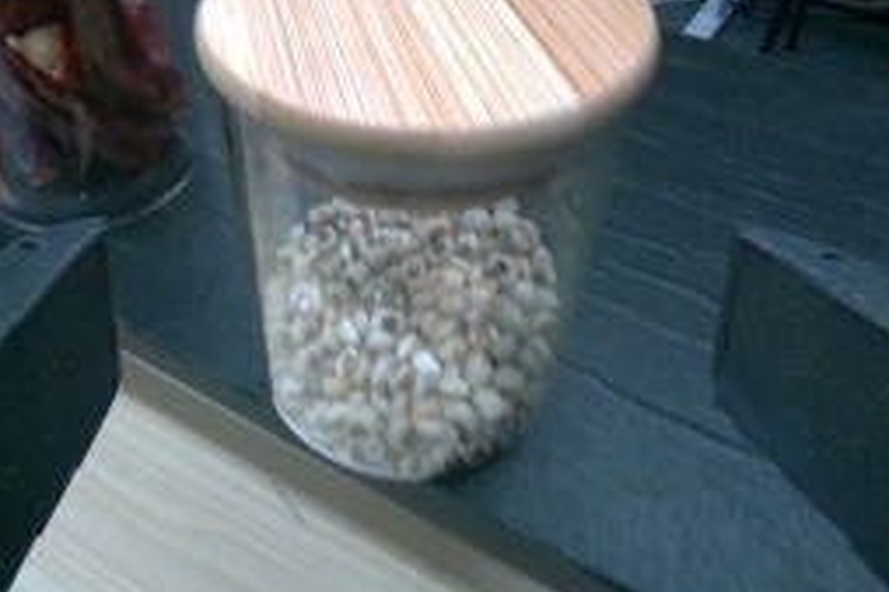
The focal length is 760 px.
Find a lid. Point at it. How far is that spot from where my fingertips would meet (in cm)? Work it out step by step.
Where the fingertips would meet: pixel (405, 254), depth ≈ 11.2 cm
Lid: pixel (425, 40), depth ≈ 10.5 cm
Forward = object depth - fingertip depth = 10.5 - 11.2 = -0.7 cm
Right of the fingertips ≈ 0.2 cm
Down from the fingertips ≈ -3.0 cm
Distance = √(forward² + right² + down²) = √((-0.7)² + 0.2² + (-3.0)²) = 3.1 cm
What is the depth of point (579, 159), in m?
0.100
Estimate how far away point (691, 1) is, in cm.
196.4
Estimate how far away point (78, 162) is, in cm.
19.0
